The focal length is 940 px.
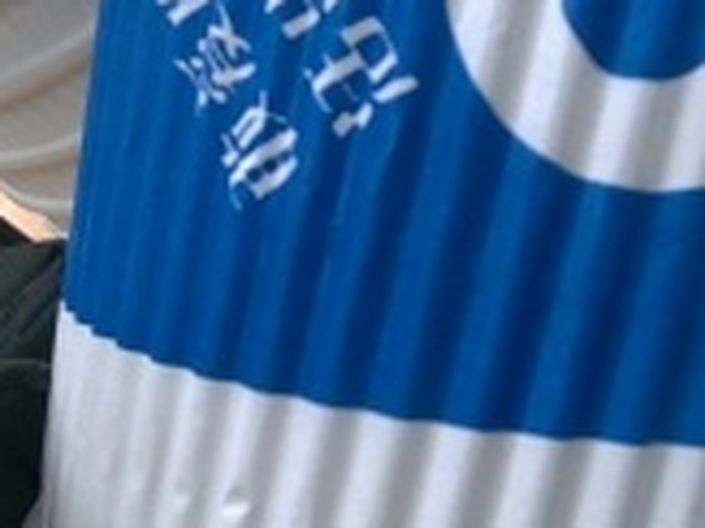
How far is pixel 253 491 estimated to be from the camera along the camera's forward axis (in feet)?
0.18

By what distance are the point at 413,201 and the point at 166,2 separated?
0.79 inches

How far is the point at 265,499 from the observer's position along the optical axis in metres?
0.05

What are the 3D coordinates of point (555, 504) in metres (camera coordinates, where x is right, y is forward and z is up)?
(0.011, 0.050, -0.013)

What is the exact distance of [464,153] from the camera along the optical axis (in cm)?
5.0

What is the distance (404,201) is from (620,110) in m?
0.01

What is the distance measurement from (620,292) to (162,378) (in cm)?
2.8

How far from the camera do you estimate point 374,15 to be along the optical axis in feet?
0.17

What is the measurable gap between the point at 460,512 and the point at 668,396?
13 millimetres

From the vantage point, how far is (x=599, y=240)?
0.05 meters

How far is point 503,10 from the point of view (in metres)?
0.05

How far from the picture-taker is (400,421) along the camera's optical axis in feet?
0.17

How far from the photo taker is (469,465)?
0.05 m

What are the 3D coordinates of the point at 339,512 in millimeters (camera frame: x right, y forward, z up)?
(-1, 52, -14)

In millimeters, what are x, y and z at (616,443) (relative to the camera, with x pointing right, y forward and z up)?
(14, 50, -10)

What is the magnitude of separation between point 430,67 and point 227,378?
0.069ft

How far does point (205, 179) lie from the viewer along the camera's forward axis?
2.21 inches

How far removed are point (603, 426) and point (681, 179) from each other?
0.046 ft
